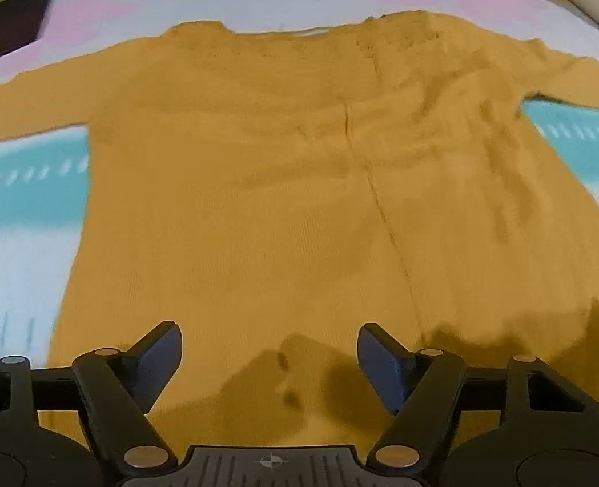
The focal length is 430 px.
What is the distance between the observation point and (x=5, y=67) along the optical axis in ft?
1.354

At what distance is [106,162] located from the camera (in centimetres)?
29.1

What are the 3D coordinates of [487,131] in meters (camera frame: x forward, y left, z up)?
(0.309, -0.152, 0.088)

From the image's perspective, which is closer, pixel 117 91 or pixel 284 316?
pixel 284 316

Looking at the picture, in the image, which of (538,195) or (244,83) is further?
(244,83)

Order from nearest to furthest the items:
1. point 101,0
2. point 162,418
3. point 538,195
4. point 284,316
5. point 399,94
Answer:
point 162,418 < point 284,316 < point 538,195 < point 399,94 < point 101,0

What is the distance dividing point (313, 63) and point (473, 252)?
23.0 centimetres

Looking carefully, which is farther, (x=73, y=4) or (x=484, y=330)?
(x=73, y=4)

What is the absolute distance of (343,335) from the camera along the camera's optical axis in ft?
0.713

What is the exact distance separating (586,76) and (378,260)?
1.231ft

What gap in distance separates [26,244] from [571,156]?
432mm

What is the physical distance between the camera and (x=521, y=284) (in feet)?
0.765

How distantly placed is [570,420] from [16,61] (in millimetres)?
606

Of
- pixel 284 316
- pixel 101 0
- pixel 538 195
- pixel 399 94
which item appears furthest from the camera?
pixel 101 0

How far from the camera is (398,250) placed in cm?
24.9

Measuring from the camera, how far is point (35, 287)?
229 millimetres

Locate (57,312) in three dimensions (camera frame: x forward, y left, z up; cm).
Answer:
(21.9, 14.2, -4.2)

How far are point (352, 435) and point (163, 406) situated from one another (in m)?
0.093

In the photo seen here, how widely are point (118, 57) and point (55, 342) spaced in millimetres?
307

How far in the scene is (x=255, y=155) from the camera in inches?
11.64

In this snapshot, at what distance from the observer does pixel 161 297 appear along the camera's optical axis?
0.228m

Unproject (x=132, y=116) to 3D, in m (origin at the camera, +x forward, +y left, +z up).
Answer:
(0.323, 0.138, 0.106)

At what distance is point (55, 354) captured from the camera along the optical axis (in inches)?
7.96
